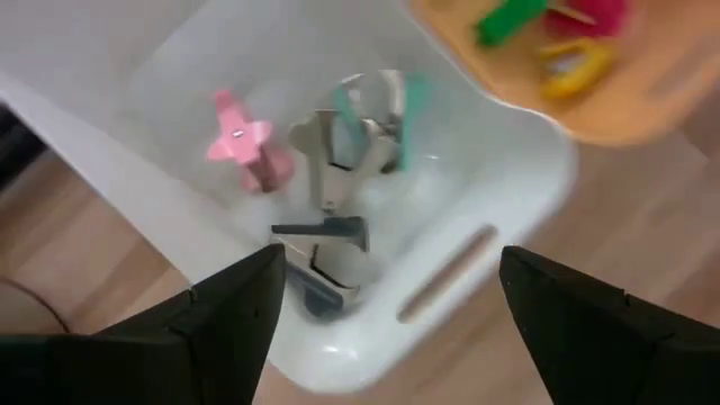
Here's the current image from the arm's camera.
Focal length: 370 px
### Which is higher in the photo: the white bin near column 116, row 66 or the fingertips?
In the photo, the white bin near column 116, row 66 appears higher than the fingertips.

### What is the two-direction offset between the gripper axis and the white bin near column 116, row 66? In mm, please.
It's 133 mm to the left and 59 mm up in the gripper's frame.

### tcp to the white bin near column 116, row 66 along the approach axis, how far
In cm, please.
Still 9.5 cm.

